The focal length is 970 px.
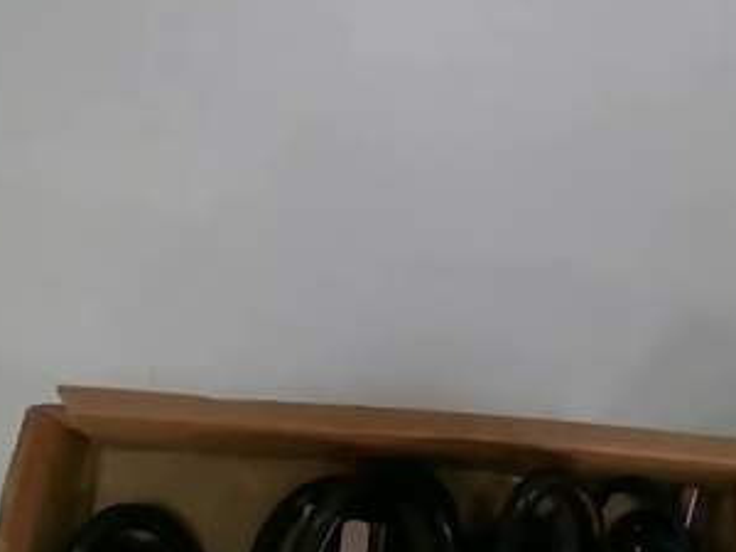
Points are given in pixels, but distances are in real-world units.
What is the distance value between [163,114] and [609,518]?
18.3 centimetres

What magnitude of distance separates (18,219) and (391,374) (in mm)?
121

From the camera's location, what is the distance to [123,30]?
1.041 feet

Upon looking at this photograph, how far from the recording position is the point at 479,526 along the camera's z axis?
0.269 meters

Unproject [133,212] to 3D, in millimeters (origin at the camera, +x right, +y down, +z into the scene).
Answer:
(-70, -19, 301)

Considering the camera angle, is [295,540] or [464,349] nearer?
[295,540]

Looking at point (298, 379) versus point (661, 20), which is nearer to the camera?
point (298, 379)

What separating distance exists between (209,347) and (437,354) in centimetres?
6.8

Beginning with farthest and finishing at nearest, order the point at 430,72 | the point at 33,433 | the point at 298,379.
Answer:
1. the point at 430,72
2. the point at 298,379
3. the point at 33,433

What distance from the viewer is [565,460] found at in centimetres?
25.1

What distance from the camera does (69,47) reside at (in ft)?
1.033

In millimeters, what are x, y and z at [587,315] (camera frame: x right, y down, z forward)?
(69, 13, 299)

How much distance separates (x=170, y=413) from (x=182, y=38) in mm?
133

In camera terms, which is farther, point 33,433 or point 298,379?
point 298,379

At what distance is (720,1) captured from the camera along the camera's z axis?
0.338 meters

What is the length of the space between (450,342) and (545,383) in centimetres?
3.2

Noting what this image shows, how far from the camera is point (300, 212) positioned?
303 millimetres

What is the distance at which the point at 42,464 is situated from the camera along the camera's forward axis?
24.6 centimetres

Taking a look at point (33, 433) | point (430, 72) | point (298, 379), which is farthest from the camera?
point (430, 72)

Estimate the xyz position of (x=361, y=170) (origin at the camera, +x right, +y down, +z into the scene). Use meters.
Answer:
(-0.001, -0.033, 0.308)

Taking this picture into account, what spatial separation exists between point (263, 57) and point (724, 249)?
0.162 m

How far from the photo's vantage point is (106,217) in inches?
11.82

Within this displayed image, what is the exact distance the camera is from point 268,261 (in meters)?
0.298
